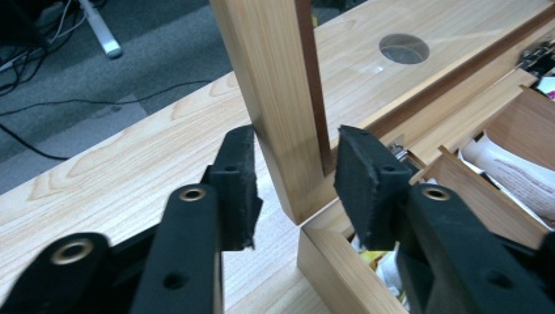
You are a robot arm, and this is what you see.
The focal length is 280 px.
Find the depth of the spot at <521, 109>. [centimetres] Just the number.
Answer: 16
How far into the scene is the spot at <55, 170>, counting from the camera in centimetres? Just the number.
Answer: 23
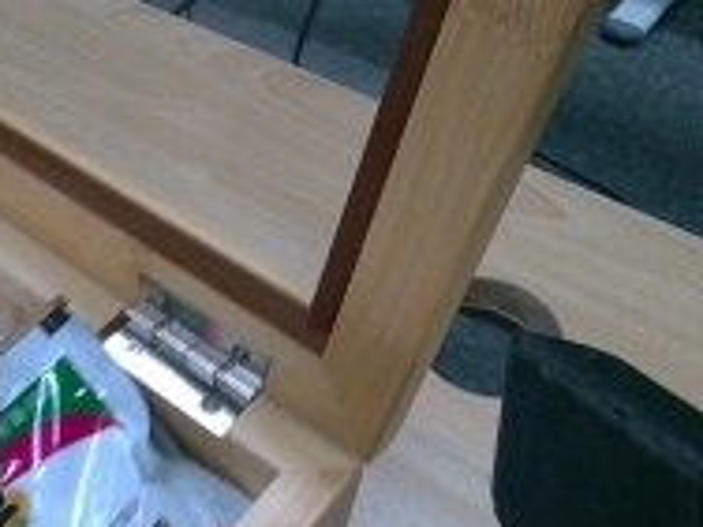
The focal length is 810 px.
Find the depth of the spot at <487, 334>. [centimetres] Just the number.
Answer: 29
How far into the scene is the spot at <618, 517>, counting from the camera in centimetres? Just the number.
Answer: 8
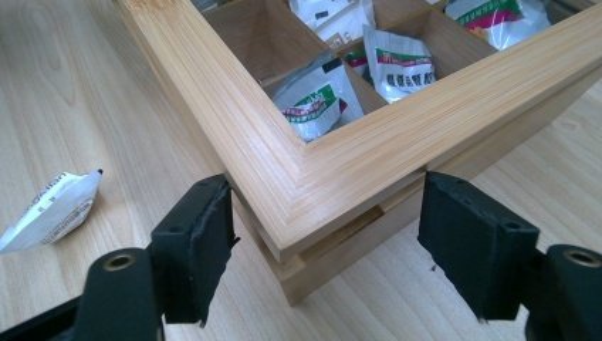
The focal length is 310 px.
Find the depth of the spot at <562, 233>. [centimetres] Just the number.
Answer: 18
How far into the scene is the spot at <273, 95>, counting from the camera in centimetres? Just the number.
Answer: 14
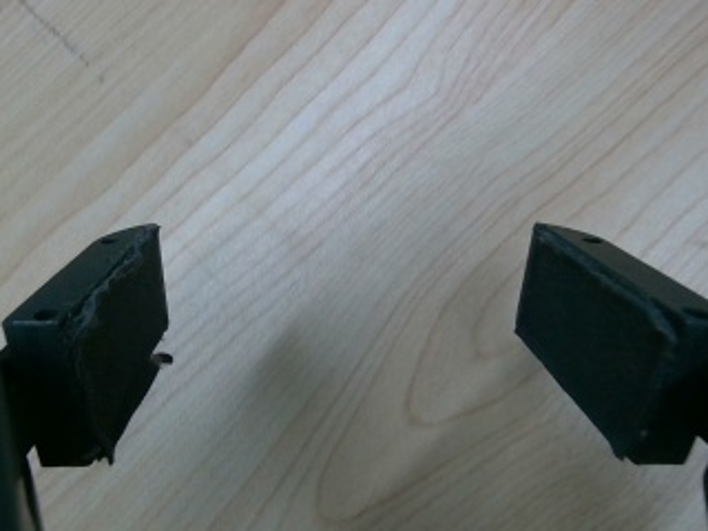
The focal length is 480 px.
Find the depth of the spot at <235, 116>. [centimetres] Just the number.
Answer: 14
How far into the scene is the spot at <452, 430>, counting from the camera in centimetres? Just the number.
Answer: 11
